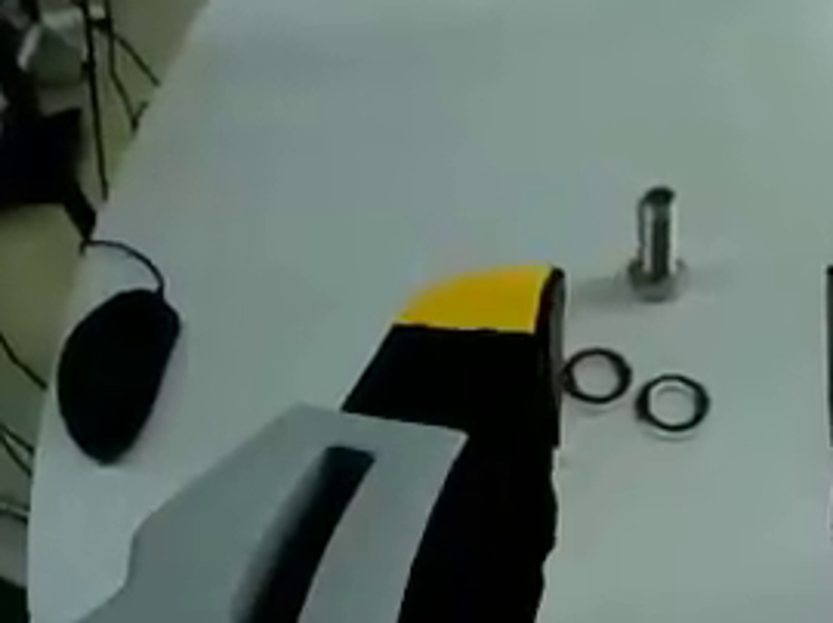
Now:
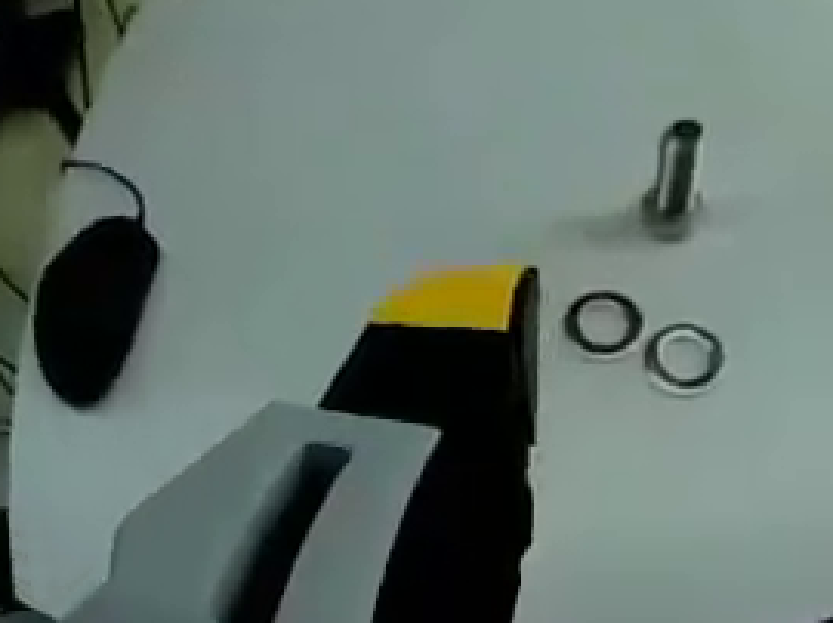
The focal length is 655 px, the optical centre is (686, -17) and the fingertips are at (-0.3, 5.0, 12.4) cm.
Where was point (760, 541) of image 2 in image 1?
[749, 570]
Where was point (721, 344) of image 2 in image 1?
[706, 392]
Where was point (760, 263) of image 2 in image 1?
[741, 319]
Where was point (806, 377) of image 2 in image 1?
[787, 420]
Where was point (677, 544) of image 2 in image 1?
[671, 575]
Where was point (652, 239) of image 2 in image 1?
[639, 300]
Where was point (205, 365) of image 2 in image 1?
[227, 423]
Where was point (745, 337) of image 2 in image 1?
[728, 386]
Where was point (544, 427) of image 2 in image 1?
[567, 435]
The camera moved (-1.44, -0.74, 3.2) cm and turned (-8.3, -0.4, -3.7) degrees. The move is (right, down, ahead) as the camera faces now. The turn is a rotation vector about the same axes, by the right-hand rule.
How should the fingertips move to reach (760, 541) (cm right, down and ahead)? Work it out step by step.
In image 1: (749, 570)
Lens distortion: too large to triangulate
Depth by eye: about 18.2 cm
Right of the camera: about 2.8 cm
Down from the camera: about 21.5 cm
Offset = (right, down, depth) - fingertips = (2.8, 21.5, 18.2) - (-0.3, 5.0, 12.4) = (3.1, 16.5, 5.8) cm
Between the fingers? no
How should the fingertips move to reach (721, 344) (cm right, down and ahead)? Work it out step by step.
In image 1: (706, 392)
Lens distortion: too large to triangulate
Depth by eye: about 25.8 cm
Right of the camera: about 1.5 cm
Down from the camera: about 16.0 cm
Offset = (right, down, depth) - fingertips = (1.5, 16.0, 25.8) - (-0.3, 5.0, 12.4) = (1.8, 11.0, 13.4) cm
Between the fingers? no
